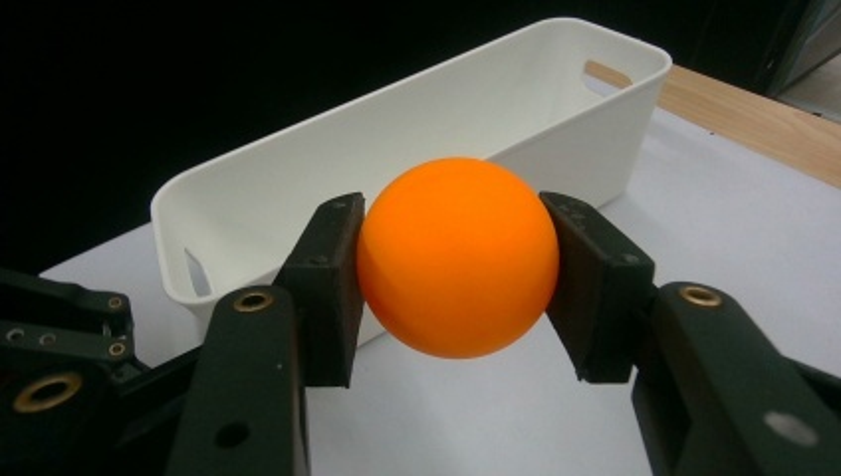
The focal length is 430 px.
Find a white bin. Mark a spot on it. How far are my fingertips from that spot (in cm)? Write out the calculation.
Where the fingertips would meet: pixel (453, 262), depth: about 11.2 cm
White bin: pixel (506, 106), depth: about 31.1 cm
Forward = object depth - fingertip depth = 31.1 - 11.2 = 19.9 cm
Right of the fingertips: about 5.4 cm
Down from the fingertips: about -10.2 cm
Straight-line distance = sqrt(forward^2 + right^2 + down^2) = sqrt(19.9^2 + 5.4^2 + (-10.2)^2) = 23.0 cm
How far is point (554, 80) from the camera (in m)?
0.313
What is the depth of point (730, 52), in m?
1.172
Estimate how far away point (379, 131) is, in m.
0.272
